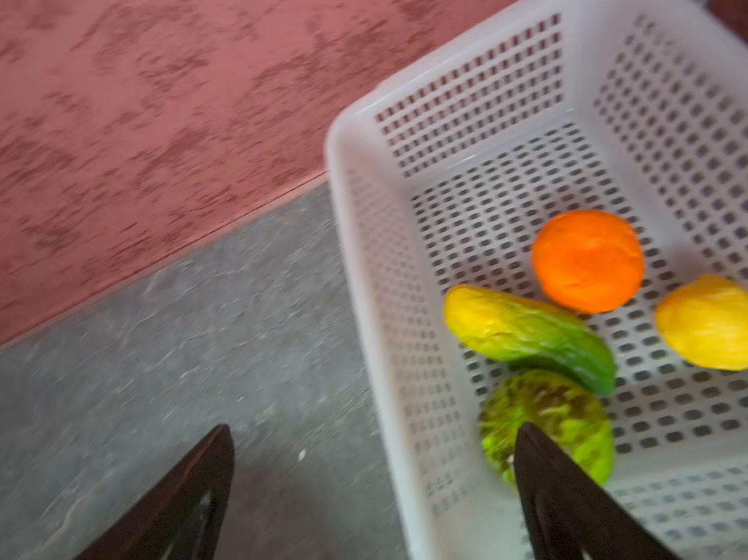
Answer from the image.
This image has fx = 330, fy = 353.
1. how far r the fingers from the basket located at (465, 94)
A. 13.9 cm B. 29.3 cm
B.
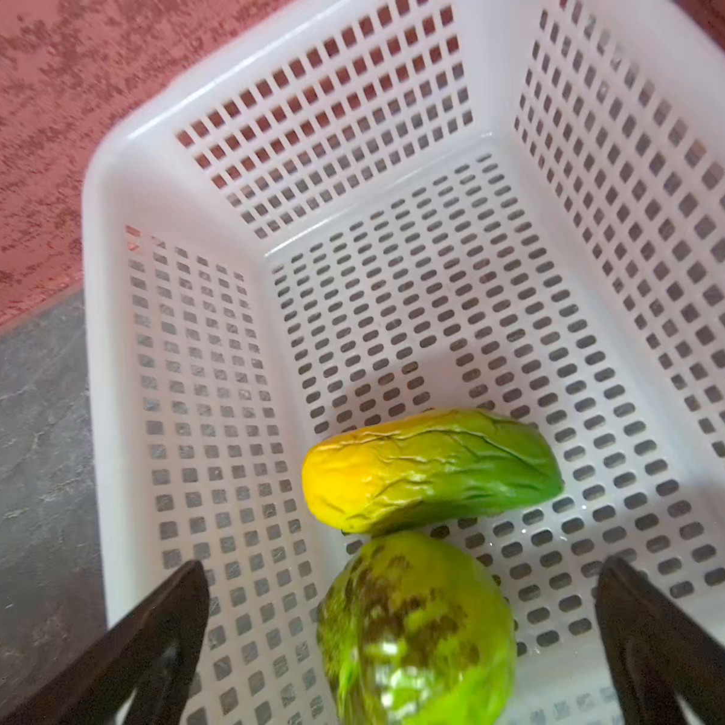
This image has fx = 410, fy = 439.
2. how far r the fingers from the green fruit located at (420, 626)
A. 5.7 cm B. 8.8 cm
A.
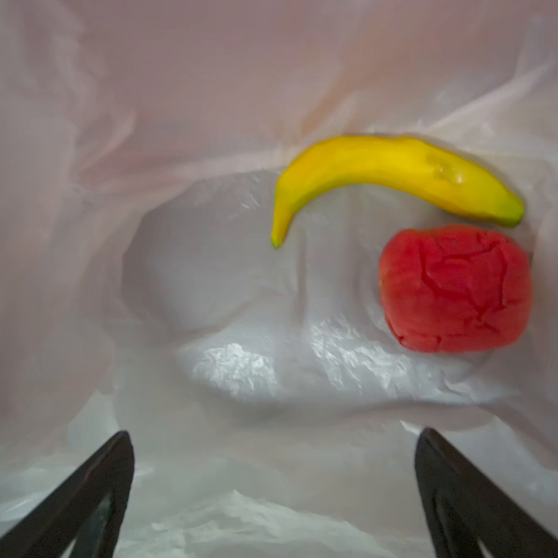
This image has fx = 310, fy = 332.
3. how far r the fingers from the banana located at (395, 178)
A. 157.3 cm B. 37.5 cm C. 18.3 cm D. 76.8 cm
C.
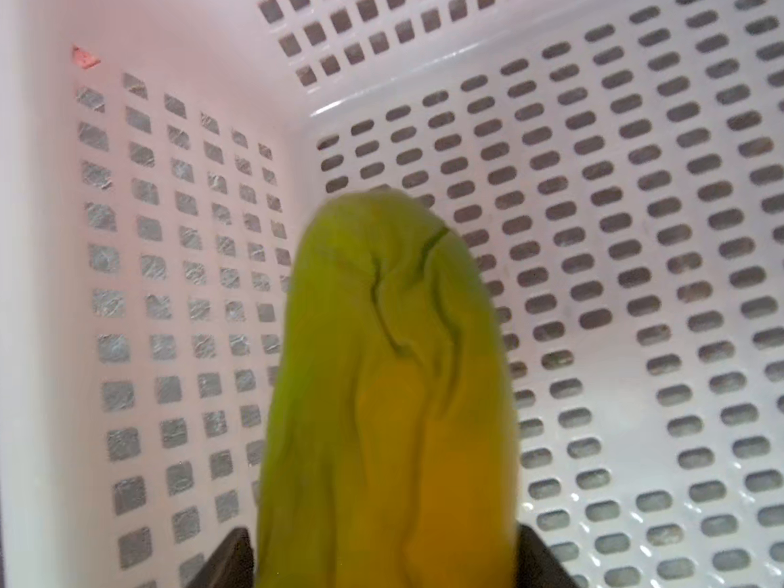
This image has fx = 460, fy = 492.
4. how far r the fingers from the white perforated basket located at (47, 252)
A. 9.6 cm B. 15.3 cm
A.
